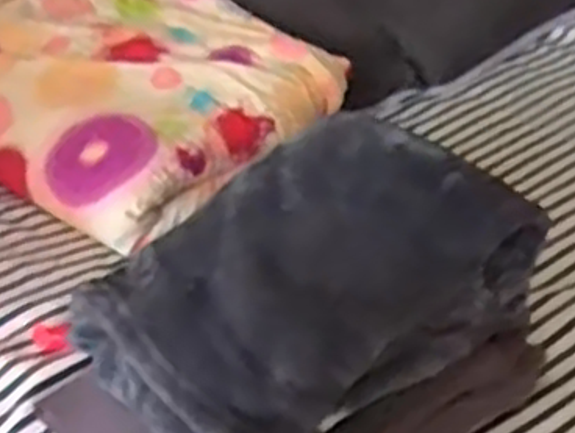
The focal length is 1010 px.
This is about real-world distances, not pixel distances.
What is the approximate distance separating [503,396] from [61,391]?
0.36 meters

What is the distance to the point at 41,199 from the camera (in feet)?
3.34

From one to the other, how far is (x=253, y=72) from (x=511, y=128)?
33.5cm

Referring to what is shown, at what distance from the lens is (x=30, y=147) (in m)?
1.04

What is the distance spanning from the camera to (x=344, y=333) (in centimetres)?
69.4

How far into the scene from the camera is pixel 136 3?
4.084 ft

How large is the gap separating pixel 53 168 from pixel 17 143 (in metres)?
0.08

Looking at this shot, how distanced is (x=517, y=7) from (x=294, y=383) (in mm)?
861

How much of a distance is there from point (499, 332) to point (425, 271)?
0.14 meters

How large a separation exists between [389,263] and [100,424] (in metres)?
0.26

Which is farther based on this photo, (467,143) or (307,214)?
(467,143)

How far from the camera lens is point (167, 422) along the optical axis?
2.327ft

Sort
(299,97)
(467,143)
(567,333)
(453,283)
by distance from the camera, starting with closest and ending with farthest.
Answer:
(453,283)
(567,333)
(299,97)
(467,143)

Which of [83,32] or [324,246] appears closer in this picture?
[324,246]

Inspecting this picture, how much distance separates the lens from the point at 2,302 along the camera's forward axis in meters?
0.93

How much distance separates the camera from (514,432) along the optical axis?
0.81 meters

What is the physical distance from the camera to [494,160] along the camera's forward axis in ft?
3.81

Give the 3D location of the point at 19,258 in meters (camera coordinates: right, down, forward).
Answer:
(-0.257, 0.040, 0.978)

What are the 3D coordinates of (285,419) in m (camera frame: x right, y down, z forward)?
(-0.001, 0.134, 0.672)

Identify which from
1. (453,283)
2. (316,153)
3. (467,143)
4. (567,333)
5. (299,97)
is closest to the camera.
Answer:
(453,283)

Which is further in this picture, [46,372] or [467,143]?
[467,143]

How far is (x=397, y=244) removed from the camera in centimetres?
73.4

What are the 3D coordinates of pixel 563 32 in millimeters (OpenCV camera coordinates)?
(372, -249, 1361)
